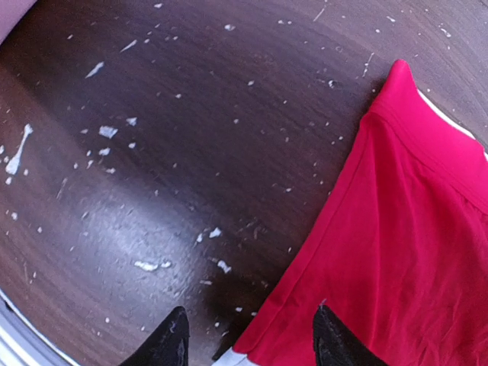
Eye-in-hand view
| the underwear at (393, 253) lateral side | right |
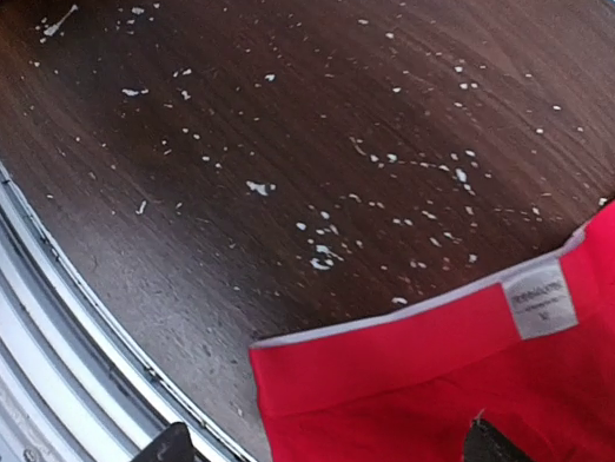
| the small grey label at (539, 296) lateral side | right |
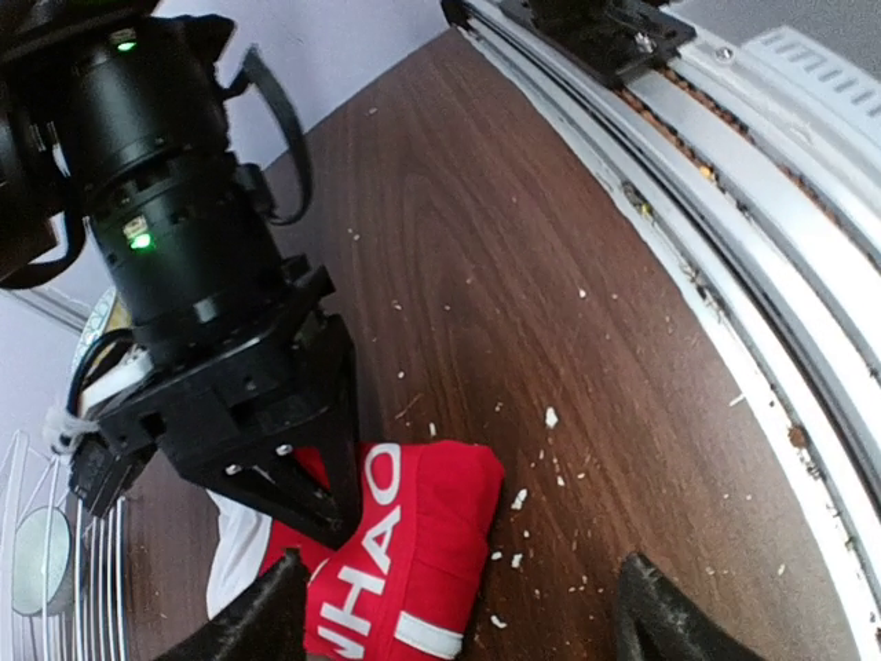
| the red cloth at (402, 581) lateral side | left |
